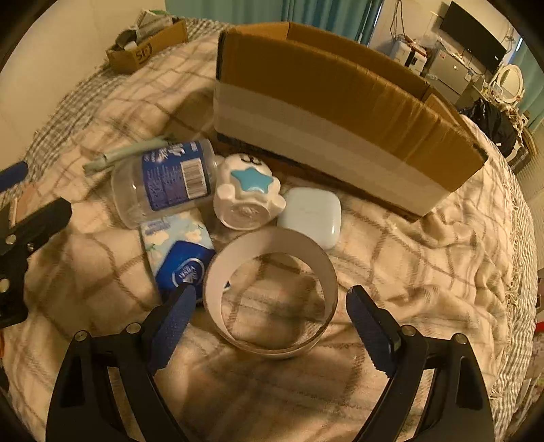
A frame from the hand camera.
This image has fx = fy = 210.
Q1. Compare the depth of the tissue pack at (177,252) and the cardboard box at (340,99). Which is farther?
A1. the tissue pack

Q2. distance from the cardboard box at (340,99) to the tissue pack at (177,252) in centimeters?
A2. approximately 14.9 centimeters

Q3. depth from camera for the plaid blanket at (408,265)
Give it in centimeters.
A3. approximately 15.4 centimeters

Q4. Compare the depth of pixel (351,68) and pixel (133,230). Which is farther?
A4. pixel (133,230)

Q5. Estimate the real-world distance between the plaid blanket at (408,265) and pixel (351,68). Give it in centimeters.
A5. approximately 15.9 centimeters

Q6. Range to pixel (190,185) in centimeters?
A6. approximately 14.6 centimeters

Q7. I need to know if pixel (443,158) is closer than 5 centimeters to the camera. Yes or no?
A7. no

Q8. What's the depth to pixel (225,270) in centimeters?
A8. approximately 13.8 centimeters

